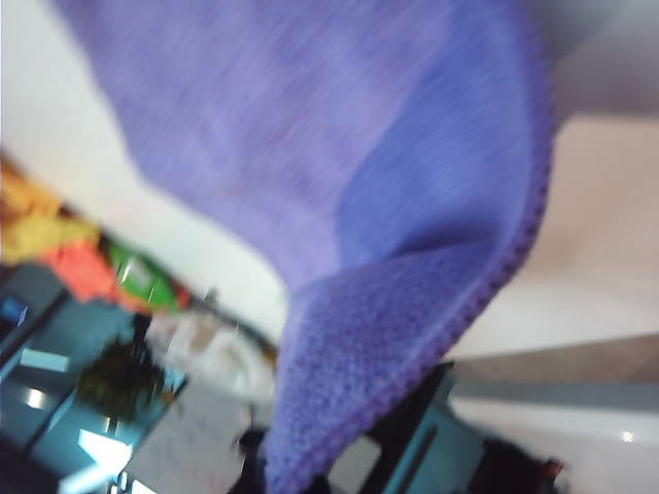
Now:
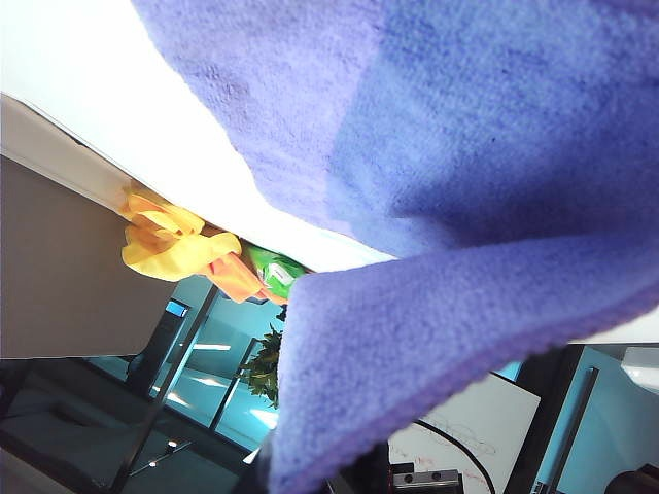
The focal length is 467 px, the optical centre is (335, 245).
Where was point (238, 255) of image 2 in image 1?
[94, 247]
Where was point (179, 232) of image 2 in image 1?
[32, 206]
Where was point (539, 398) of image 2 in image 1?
[380, 450]
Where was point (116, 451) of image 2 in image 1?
out of view
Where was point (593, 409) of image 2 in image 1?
[426, 466]
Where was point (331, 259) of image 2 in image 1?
[195, 261]
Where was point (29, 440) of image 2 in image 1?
out of view
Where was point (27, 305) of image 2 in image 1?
out of view
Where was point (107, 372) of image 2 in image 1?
out of view
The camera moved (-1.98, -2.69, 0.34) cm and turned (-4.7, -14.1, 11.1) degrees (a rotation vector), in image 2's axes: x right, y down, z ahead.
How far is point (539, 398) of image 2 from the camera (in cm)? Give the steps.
In image 1: (380, 450)
Lens distortion: small
Corrected for the turn = (380, 450) rotated by (4.7, 14.1, -11.1) degrees = (535, 394)
Shift in x = 535 - 539 = -4 px, too small to triangulate
Estimated depth ≈ 286.4 cm
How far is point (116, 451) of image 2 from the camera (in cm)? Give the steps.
In image 1: out of view, so can't triangulate
Estimated depth ≈ 427.0 cm
